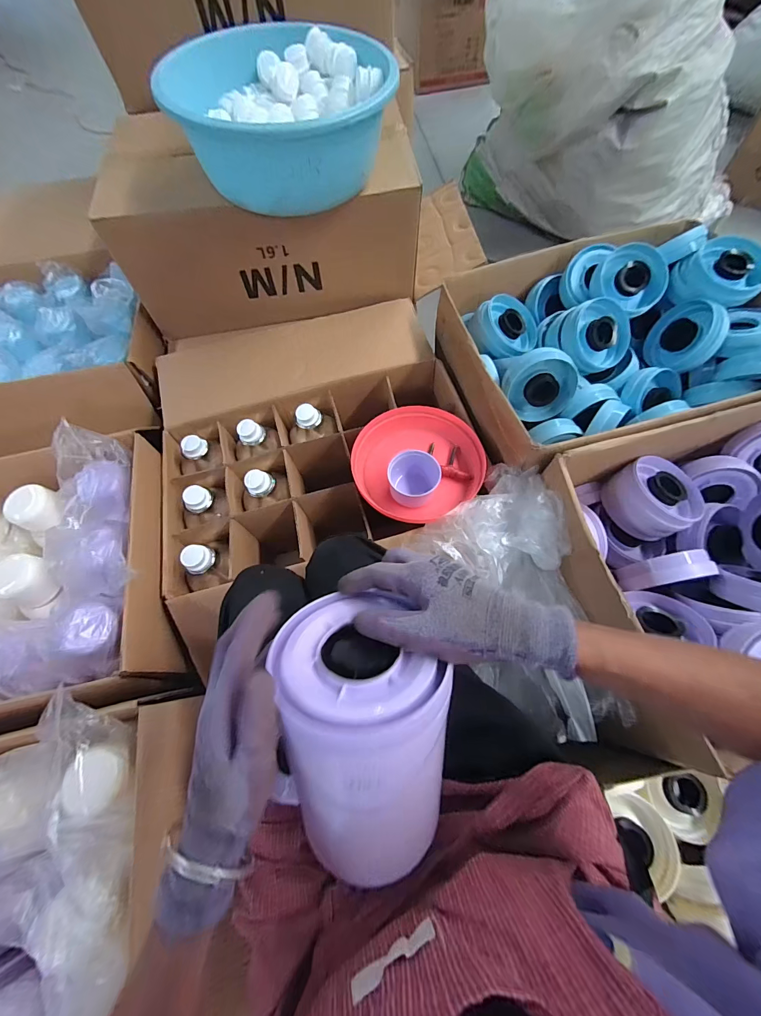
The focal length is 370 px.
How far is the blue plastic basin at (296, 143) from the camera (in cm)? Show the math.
Edge pixels: (150, 84), (399, 84)
Real size ≈ 42.0 cm
Size in pixels = 399 − 150 = 249 px
Distance = focal length × real size / size in pixels = 370 × 42.0 / 249 = 62.4 cm
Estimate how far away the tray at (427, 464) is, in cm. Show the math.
Edge pixels: (350, 465), (487, 465)
Real size ≈ 25.0 cm
Size in pixels = 487 − 350 = 137 px
Distance = focal length × real size / size in pixels = 370 × 25.0 / 137 = 67.5 cm
